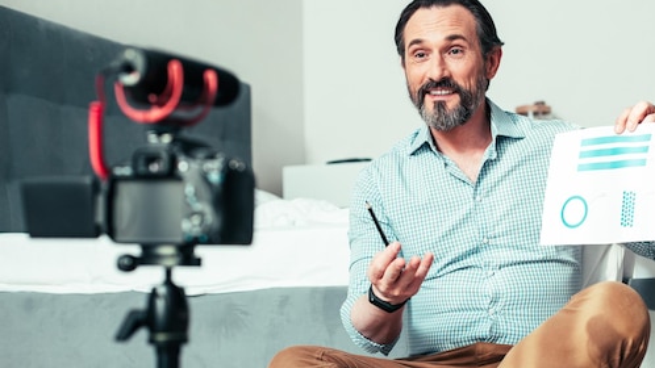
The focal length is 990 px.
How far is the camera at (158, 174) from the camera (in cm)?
67.0
